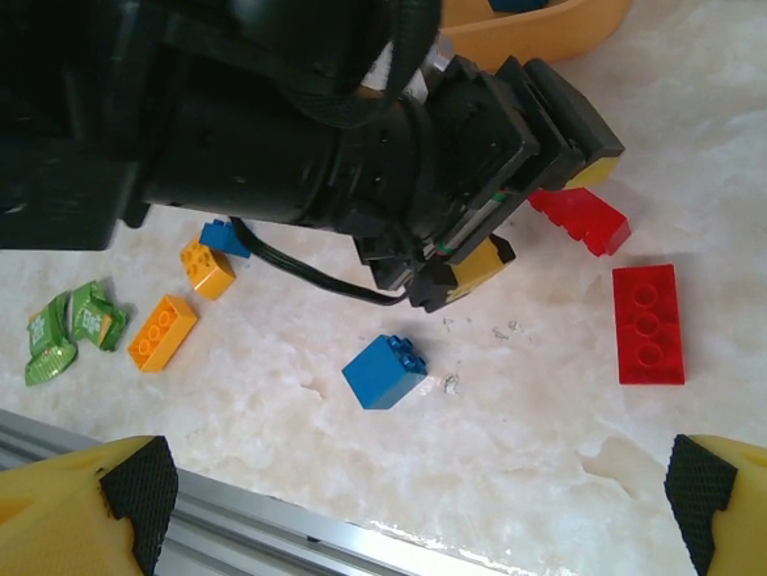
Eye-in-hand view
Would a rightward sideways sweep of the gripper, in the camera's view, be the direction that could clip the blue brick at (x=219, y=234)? No.
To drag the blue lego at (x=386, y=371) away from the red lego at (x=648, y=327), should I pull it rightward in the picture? No.
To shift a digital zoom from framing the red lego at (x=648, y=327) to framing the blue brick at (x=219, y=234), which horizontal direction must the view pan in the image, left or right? Left.
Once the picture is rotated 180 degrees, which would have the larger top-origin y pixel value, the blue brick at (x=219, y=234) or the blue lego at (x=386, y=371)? The blue brick.
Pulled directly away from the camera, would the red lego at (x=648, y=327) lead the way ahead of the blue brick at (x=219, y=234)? No.
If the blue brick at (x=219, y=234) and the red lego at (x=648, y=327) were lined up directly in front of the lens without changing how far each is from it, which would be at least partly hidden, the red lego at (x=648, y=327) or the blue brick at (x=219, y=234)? The blue brick.
